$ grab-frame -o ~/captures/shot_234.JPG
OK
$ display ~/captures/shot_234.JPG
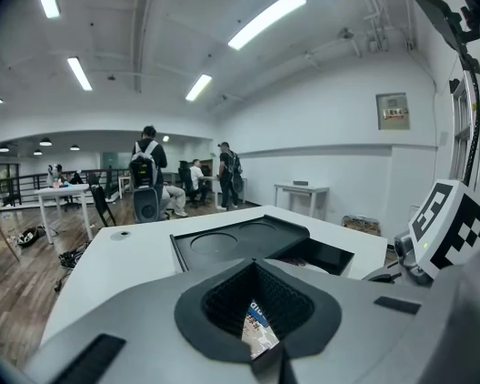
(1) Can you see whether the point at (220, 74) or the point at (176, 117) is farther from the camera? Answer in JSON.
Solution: {"value": "point at (176, 117)"}
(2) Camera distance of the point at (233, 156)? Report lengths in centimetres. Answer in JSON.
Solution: {"value_cm": 306}
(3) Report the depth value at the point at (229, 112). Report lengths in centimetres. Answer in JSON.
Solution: {"value_cm": 405}
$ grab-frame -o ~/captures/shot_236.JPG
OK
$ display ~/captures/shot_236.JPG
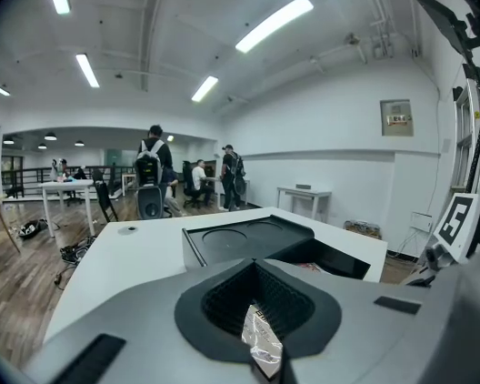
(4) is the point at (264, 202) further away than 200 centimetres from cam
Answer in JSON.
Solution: {"value": true}
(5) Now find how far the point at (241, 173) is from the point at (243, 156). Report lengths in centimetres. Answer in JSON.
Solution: {"value_cm": 97}
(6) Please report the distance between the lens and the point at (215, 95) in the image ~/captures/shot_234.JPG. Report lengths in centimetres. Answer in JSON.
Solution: {"value_cm": 346}
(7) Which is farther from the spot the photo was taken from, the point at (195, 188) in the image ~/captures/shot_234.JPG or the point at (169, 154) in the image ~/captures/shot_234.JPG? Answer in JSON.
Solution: {"value": "point at (169, 154) in the image ~/captures/shot_234.JPG"}
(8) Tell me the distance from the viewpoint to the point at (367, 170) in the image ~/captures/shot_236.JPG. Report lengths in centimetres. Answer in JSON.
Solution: {"value_cm": 153}
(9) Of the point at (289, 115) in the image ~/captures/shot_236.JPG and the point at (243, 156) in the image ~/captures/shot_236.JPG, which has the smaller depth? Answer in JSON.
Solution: {"value": "point at (289, 115) in the image ~/captures/shot_236.JPG"}
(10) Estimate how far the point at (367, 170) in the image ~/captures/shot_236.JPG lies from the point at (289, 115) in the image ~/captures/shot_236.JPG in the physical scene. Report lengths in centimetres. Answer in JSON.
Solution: {"value_cm": 184}
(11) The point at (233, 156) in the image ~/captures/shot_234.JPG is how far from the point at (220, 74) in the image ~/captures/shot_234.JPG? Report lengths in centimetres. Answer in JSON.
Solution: {"value_cm": 201}
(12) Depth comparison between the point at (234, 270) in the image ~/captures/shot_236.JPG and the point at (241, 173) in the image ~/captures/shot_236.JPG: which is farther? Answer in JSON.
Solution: {"value": "point at (241, 173) in the image ~/captures/shot_236.JPG"}
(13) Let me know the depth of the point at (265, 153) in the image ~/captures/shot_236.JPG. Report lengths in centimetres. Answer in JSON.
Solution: {"value_cm": 319}
